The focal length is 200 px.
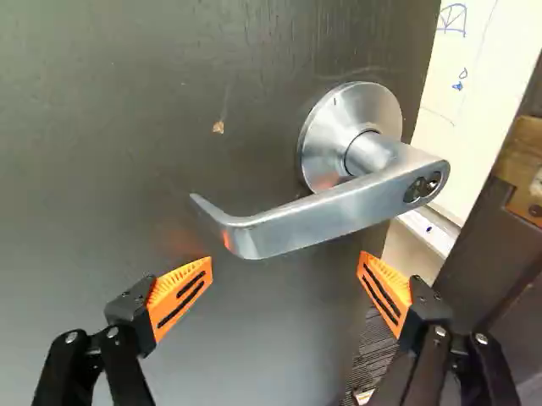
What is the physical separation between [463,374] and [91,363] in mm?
188

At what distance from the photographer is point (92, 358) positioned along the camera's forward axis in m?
0.095

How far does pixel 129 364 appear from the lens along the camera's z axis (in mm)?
86

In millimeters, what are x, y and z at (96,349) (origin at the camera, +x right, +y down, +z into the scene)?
(-89, 68, 96)

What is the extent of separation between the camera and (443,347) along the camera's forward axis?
94mm

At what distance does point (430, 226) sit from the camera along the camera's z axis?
1.746ft

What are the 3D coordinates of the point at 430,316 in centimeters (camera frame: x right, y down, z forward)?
(8.1, 5.6, 10.5)

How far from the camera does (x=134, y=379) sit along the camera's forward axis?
0.081m

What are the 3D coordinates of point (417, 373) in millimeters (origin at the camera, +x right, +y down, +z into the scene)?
(59, 69, 83)

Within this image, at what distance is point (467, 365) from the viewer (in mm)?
98

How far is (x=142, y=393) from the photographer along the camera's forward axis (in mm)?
76

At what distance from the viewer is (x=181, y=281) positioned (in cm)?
14.3

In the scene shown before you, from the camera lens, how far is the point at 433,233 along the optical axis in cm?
51.7
